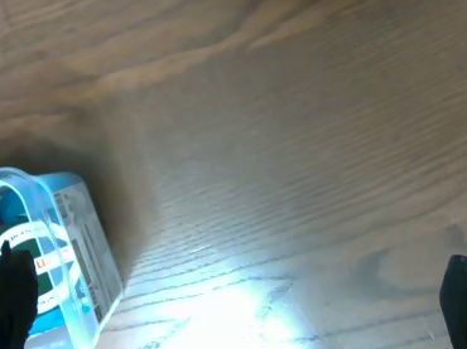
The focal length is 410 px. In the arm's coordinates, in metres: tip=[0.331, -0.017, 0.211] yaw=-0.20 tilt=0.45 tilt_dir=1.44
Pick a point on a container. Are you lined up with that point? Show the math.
Container: pixel (49, 199)
Going straight down, the gripper lands at: (249, 186)
Gap right in the image ≈ -0.122 m
Gap up in the image ≈ -0.001 m
Image right, in the arm's axes = (cos(yaw), sin(yaw)) = (cos(-0.20), sin(-0.20)) = (0.980, -0.199)
Image up, in the arm's axes = (-sin(yaw), cos(yaw)) = (0.199, 0.980)
Move = gap right × image right + gap up × image up = -0.122 × (0.980, -0.199) + (-0.001) × (0.199, 0.980) = (-0.120, 0.023) m
Target = tip + move = (0.331, -0.017) + (-0.120, 0.023) = (0.211, 0.006) m
Distance to move = √((-0.120)² + 0.023²) = 0.122 m
Lined up (within 0.02 m)? 0.122 ≥ 0.02, so no
